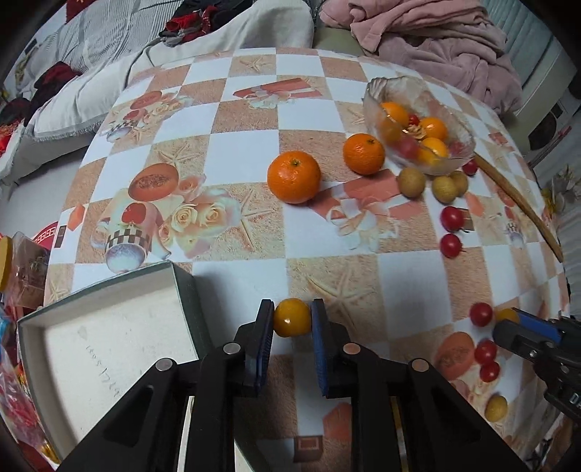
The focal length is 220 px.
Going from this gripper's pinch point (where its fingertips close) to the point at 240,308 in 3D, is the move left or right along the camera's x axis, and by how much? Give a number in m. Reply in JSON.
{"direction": "left", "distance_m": 0.034}

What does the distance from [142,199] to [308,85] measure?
232mm

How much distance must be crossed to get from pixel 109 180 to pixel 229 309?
0.185 metres

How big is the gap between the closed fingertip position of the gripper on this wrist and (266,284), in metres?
0.026

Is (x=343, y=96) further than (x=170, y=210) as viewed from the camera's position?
Yes

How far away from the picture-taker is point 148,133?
189 mm

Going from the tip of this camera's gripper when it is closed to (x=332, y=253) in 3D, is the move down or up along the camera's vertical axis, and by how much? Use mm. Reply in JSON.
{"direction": "up", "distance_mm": 30}

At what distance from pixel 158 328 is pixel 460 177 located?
0.295m

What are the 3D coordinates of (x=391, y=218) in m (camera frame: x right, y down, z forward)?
(0.082, -0.024, 0.171)

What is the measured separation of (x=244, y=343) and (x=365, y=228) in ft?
0.403

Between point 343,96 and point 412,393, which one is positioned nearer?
point 412,393

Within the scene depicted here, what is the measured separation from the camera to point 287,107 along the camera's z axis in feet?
0.688

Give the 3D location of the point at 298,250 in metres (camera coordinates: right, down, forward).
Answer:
(0.004, 0.002, 0.156)

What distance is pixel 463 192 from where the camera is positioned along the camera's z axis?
0.178 meters

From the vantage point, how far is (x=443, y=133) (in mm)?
180

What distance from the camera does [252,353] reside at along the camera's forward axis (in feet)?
0.255

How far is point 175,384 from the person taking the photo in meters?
0.061

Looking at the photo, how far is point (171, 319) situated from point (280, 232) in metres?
0.098

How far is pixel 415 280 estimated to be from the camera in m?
0.154

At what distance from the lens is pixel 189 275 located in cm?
13.5

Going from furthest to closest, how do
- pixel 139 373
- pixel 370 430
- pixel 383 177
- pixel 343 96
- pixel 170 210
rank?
pixel 343 96 > pixel 383 177 > pixel 170 210 > pixel 139 373 > pixel 370 430

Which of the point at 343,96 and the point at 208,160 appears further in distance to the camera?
the point at 343,96

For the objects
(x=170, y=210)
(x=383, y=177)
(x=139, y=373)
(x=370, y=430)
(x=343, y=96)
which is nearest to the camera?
(x=370, y=430)

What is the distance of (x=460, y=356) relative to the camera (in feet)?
0.438

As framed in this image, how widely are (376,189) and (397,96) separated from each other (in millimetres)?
149

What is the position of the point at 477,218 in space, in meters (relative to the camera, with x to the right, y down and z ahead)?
(0.203, -0.032, 0.183)

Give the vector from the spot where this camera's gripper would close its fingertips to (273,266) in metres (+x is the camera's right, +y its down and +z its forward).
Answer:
(-0.012, -0.022, 0.021)
